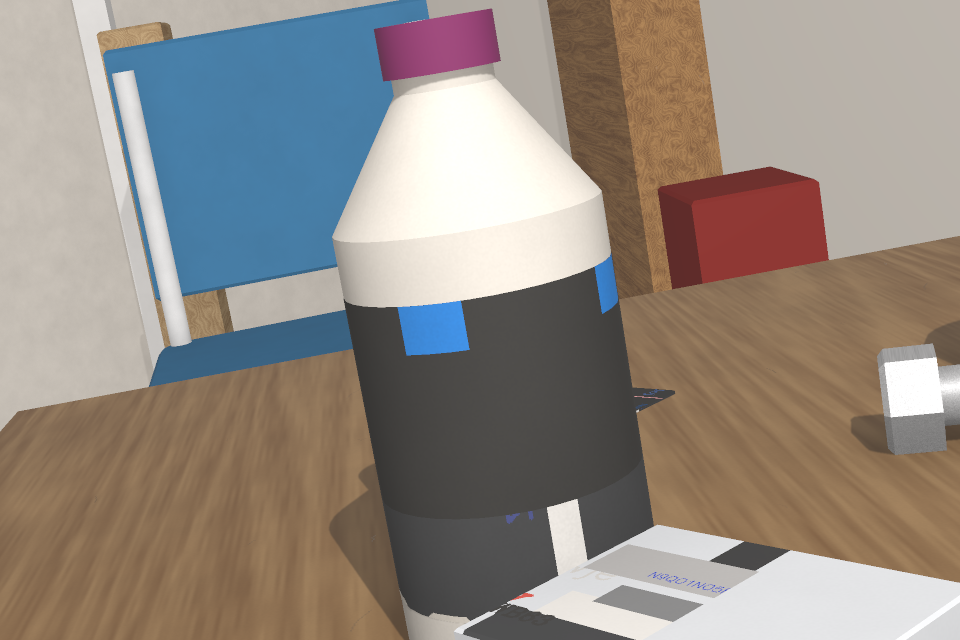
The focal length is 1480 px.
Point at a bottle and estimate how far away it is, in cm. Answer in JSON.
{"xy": [484, 336], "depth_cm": 35.0}
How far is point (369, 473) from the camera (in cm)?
56.3
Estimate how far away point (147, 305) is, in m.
3.151
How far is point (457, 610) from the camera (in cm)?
36.9
